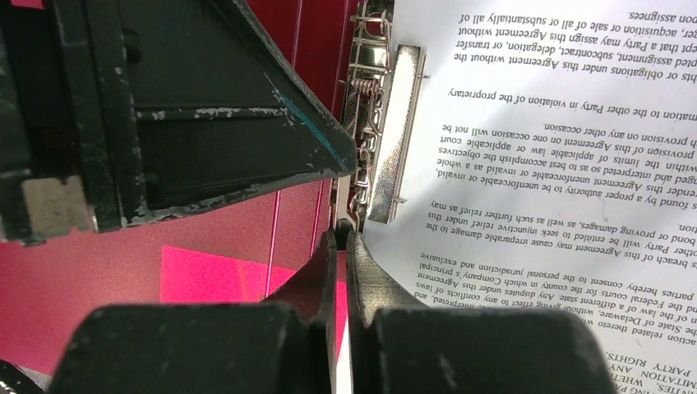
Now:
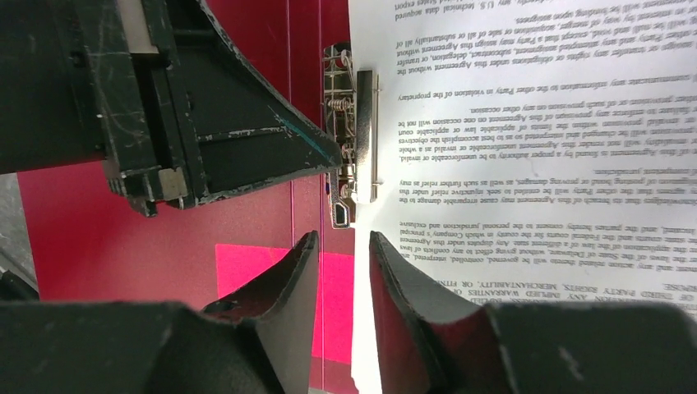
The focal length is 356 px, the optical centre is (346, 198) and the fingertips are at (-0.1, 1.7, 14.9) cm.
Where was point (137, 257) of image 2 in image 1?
[49, 255]
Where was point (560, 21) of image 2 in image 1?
[685, 27]
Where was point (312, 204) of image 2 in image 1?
[306, 213]
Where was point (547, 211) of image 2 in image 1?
[609, 265]
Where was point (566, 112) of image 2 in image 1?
[662, 147]
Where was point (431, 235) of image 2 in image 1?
[461, 276]
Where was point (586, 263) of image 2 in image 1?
[640, 332]
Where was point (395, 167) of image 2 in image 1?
[428, 183]
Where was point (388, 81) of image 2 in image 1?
[439, 67]
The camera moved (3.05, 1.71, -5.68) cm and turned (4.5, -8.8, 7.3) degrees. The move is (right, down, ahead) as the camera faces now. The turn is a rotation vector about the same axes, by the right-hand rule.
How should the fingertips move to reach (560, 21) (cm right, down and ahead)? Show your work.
Same point in image 1: (685, 27)
Lens distortion: small
With the camera's turn undone = (685, 27) rotated by (-4.5, 8.8, -7.3) degrees = (761, -16)
Shift in x = 761 - 560 = 201 px
Pixels from centre = 761 - 346 = 415 px
Depth = (focal length * move right - pixels from centre * move ahead) / shift = (356 * 3.05 - 415 * (-5.68)) / 201 = (1085.8 - (-2357.2)) / 201 = 3443 / 201 = 17.1 cm
Right of the camera ~ 10.3 cm
Down from the camera ~ -8.6 cm
Offset = (right, down, depth) - fingertips = (10.3, -8.6, 17.1) - (-0.1, 1.7, 14.9) = (10.4, -10.3, 2.2) cm
Is that point where the fingertips would close? no
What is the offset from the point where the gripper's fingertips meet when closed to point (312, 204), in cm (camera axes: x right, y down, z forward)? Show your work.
Same point in image 1: (306, 213)
Lens distortion: small
With the camera's turn undone = (306, 213) rotated by (-4.5, 8.8, -7.3) degrees = (365, 242)
Shift in x = 365 - 312 = 53 px
Pixels from centre = 365 - 346 = 19 px
Depth = (focal length * move right - pixels from centre * move ahead) / shift = (356 * 3.05 - 19 * (-5.68)) / 53 = (1085.8 - (-107.92)) / 53 = 1193.72 / 53 = 22.5 cm
Right of the camera = (x - centre x) * depth / focal length = (312 - 346) * 22.5 / 356 = -2.1 cm
Down from the camera = (y - centre y) * depth / focal length = (204 - 198) * 22.5 / 356 = 0.4 cm
Offset = (right, down, depth) - fingertips = (-2.1, 0.4, 22.5) - (-0.1, 1.7, 14.9) = (-2.0, -1.3, 7.6) cm
Is that point where the fingertips would close? no
